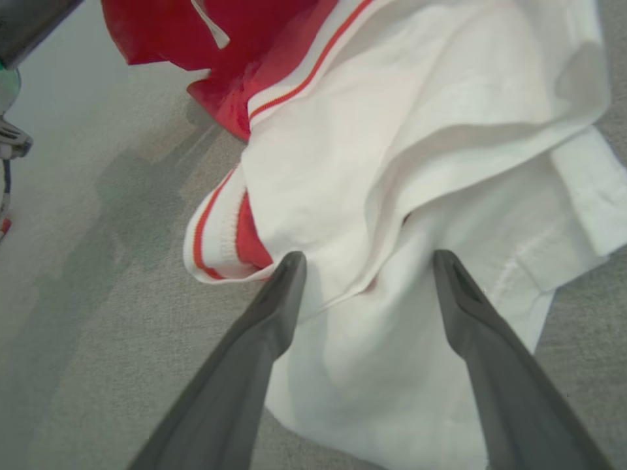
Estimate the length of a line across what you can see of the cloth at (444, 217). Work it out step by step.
True size ≈ 15.9 cm
Edge pixels: (259, 93), (554, 291)
Apparent size = sqrt((554 - 259)^2 + (291 - 93)^2) = 355 px
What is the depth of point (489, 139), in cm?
9.0
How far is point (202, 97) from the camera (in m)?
0.225
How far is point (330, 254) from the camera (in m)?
0.107
